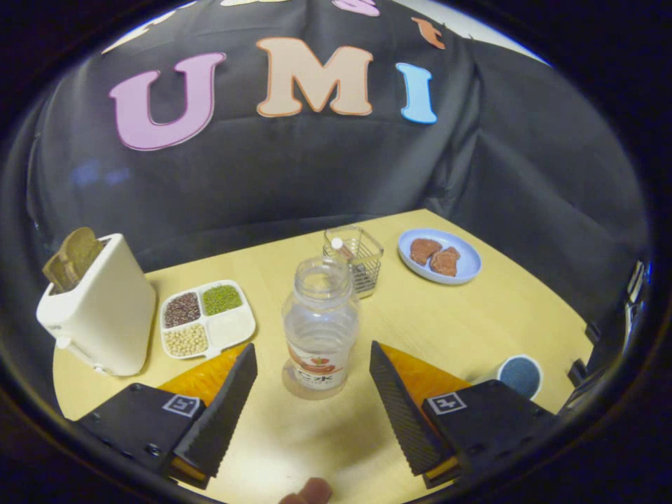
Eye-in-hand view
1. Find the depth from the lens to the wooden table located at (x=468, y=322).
33.6 centimeters
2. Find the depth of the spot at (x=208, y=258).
44.4 centimeters
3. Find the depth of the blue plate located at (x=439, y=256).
47.1 centimeters
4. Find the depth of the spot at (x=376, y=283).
42.1 centimeters
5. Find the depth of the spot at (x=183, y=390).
6.8 centimeters
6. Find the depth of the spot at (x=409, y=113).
60.3 centimeters
